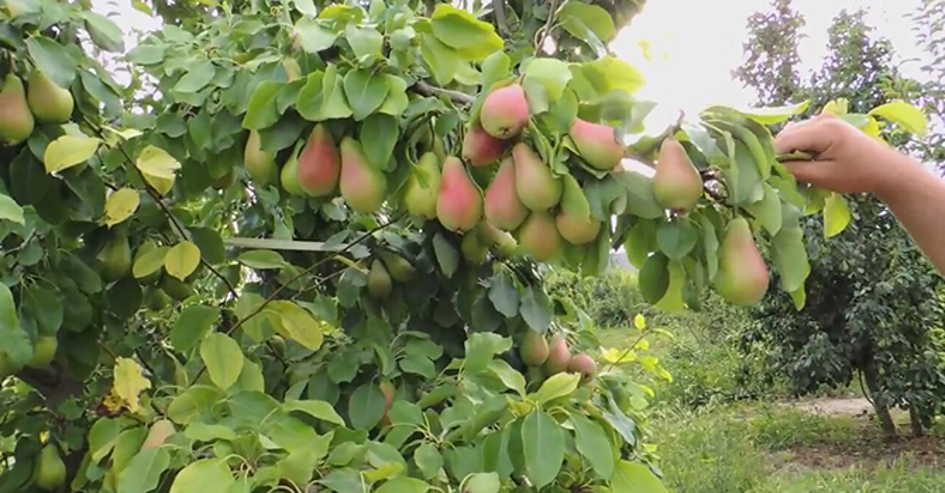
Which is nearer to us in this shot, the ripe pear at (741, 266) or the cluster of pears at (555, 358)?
the ripe pear
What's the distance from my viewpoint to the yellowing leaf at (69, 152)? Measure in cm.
139.6 cm
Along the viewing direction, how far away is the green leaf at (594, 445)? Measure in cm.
137.1 cm
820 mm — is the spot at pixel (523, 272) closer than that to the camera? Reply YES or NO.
NO
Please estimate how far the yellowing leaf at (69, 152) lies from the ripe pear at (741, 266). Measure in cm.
68.6 cm
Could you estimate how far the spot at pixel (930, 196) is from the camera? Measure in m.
1.522 m
